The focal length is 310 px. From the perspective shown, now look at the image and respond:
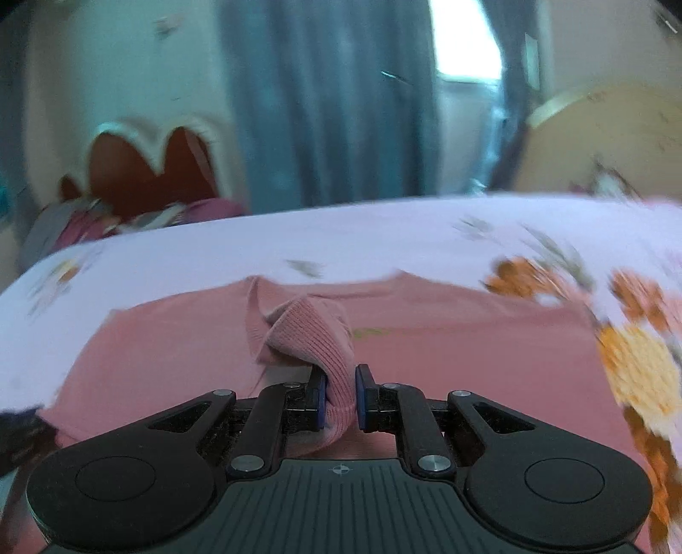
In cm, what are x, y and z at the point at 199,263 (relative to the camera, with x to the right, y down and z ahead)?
(-19.3, -4.2, 41.3)

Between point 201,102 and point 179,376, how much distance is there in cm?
141.2

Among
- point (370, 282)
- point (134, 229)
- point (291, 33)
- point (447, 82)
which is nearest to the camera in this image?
point (370, 282)

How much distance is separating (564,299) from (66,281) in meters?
0.78

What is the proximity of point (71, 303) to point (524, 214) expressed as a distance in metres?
0.71

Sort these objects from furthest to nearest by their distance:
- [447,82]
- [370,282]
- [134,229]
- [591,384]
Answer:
1. [134,229]
2. [447,82]
3. [370,282]
4. [591,384]

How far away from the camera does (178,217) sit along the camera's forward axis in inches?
50.90

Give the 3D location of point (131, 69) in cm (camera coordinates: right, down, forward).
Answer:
(-106.0, -114.9, 105.8)

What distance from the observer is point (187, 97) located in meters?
1.16

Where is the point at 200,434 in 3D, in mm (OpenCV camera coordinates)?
(-33, 33, 65)

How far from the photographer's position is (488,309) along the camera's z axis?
0.27 m

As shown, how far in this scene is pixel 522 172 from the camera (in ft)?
3.60

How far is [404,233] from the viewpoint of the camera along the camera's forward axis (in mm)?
391

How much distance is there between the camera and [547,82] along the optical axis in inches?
35.47

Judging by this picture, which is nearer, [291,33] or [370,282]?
[370,282]

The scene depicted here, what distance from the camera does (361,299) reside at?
0.30m

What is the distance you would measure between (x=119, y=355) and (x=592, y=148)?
1.65 meters

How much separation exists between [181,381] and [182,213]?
4.326 feet

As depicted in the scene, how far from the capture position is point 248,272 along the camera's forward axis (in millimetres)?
373

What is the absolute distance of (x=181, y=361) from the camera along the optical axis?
0.851 feet

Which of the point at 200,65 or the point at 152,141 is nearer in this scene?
the point at 200,65

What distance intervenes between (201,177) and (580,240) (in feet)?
4.86

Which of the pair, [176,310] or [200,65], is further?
[200,65]
